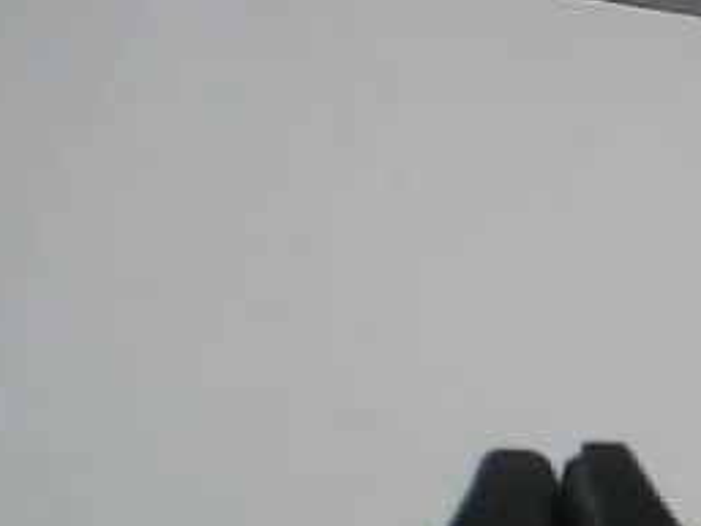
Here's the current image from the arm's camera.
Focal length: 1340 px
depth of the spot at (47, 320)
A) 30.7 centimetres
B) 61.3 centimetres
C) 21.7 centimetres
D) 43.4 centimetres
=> D)
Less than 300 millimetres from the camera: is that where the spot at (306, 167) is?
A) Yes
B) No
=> B)
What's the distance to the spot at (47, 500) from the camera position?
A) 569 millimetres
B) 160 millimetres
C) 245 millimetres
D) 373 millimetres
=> D)
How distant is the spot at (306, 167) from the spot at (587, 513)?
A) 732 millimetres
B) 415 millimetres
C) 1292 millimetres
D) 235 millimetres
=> B)
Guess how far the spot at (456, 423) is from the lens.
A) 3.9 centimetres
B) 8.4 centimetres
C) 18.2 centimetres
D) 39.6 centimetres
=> D)
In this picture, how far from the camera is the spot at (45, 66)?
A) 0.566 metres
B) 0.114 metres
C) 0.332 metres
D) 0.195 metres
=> A)
